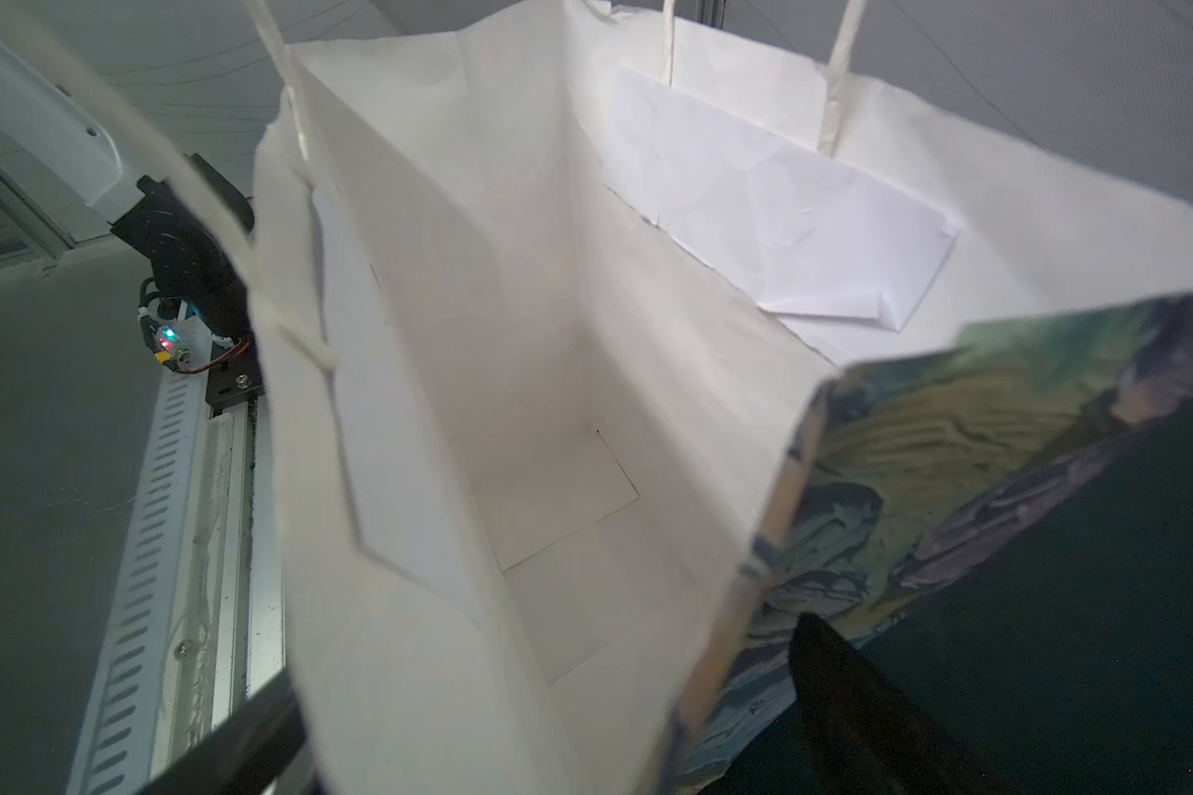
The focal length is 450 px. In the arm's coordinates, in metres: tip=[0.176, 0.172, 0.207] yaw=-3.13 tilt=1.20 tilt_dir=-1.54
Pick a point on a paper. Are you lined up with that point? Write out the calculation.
Paper: pixel (828, 246)
Spot straight below the gripper: (586, 753)
Gap right in the image ≈ 0.072 m
Gap up in the image ≈ 0.088 m
Image right, in the arm's axes = (cos(yaw), sin(yaw)) = (cos(-3.13), sin(-3.13)) = (-1.000, -0.012)
Image up, in the arm's axes = (-sin(yaw), cos(yaw)) = (0.012, -1.000)
Move = gap right · image right + gap up · image up = 0.072 · (-1.000, -0.012) + 0.088 · (0.012, -1.000) = (-0.071, -0.089) m
New position = tip + move = (0.176, 0.172) + (-0.071, -0.089) = (0.105, 0.083) m
Distance to move = √((-0.071)² + (-0.089)²) = 0.114 m
Lined up (within 0.02 m)? 0.114 ≥ 0.02, so no
